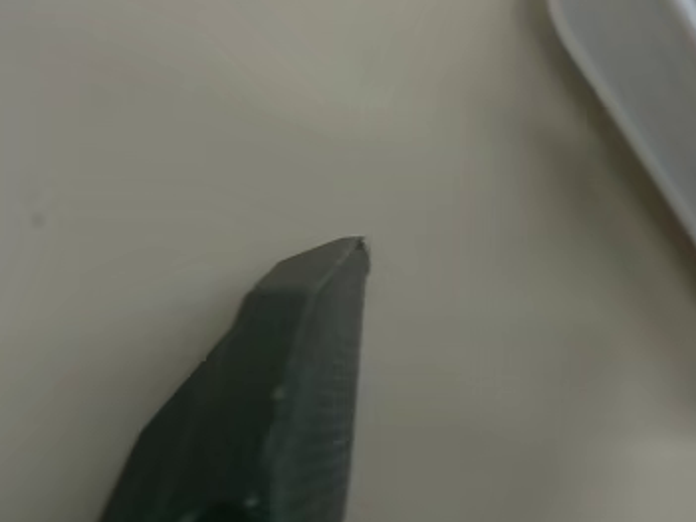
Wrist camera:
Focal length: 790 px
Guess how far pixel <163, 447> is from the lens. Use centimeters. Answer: Roughly 6.6 cm.
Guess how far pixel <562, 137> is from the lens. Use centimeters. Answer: Close to 12.2 cm.
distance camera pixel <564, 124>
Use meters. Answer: I'd estimate 0.122 m.
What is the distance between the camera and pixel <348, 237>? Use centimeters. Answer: 10.6 cm from the camera.
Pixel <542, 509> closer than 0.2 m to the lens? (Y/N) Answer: Y
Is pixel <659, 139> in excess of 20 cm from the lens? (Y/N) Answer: N
